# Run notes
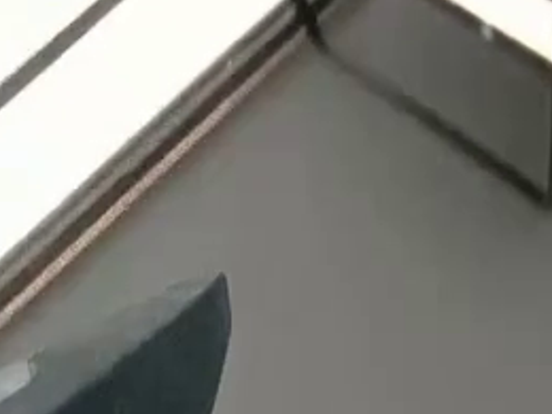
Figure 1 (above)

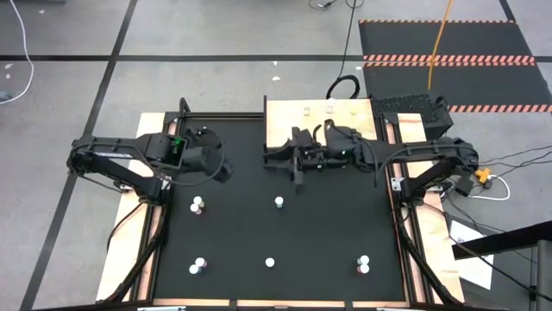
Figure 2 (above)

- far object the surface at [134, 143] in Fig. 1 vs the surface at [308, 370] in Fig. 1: surface at [134, 143] in Fig. 1
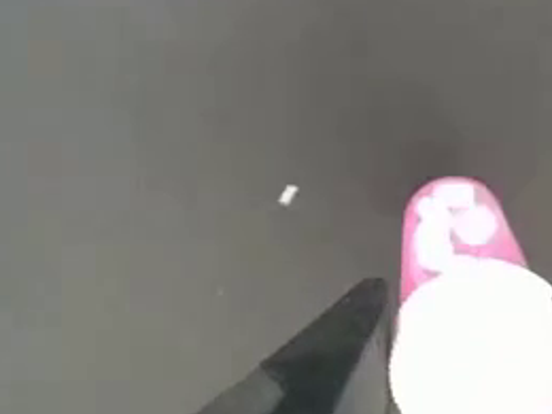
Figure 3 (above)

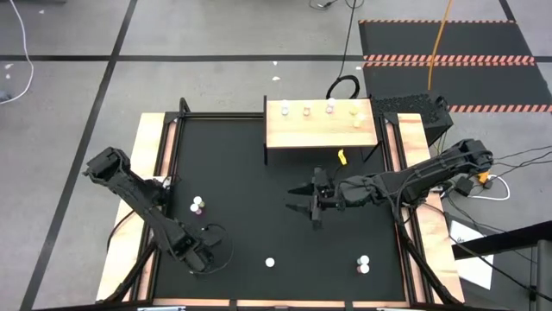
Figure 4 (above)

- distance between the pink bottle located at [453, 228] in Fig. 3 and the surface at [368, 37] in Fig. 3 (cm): 5.2
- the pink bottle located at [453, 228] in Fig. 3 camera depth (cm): 12.7
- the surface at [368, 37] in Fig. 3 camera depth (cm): 15.4
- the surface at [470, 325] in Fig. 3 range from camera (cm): 9.0
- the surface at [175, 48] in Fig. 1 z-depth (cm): 170.2
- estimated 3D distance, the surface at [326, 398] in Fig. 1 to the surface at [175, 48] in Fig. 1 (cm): 142.9
